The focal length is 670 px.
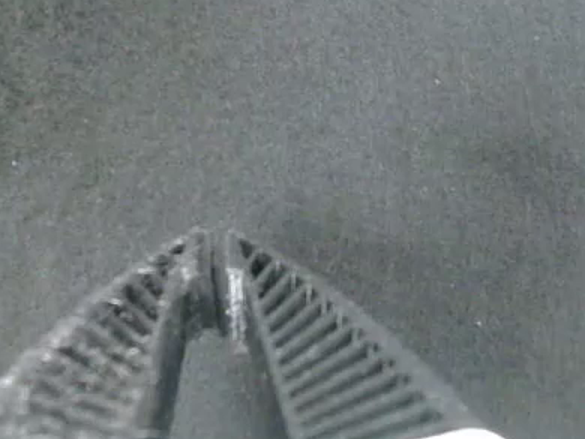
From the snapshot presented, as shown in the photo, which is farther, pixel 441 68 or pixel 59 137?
pixel 441 68

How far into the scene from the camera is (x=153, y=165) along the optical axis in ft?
0.566

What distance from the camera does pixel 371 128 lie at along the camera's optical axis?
7.48 inches

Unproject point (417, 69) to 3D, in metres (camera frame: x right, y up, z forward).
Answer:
(0.037, 0.044, 0.198)

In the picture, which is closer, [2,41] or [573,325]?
[2,41]

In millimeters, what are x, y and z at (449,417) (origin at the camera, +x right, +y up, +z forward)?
(20, -25, 88)

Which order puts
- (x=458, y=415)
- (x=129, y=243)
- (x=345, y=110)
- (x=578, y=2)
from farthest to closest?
1. (x=578, y=2)
2. (x=345, y=110)
3. (x=129, y=243)
4. (x=458, y=415)

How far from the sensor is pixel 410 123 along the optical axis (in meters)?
0.193

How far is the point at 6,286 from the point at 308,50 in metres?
0.101

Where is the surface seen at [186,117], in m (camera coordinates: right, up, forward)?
(-0.028, 0.027, 0.177)

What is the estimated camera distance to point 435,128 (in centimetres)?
19.5

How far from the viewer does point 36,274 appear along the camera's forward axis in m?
0.160

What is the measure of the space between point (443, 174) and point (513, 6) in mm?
64

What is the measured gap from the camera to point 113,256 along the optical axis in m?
0.165

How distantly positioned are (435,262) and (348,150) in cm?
3.9

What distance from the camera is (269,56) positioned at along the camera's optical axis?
0.187 meters

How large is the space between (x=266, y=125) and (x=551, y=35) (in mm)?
100

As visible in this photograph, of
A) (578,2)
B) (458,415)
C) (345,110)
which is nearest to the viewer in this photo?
(458,415)

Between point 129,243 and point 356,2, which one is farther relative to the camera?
point 356,2

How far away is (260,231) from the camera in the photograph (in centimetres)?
17.5

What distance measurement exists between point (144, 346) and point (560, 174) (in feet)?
0.479

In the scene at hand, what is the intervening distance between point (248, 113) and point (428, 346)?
7.8 centimetres

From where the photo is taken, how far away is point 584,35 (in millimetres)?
216
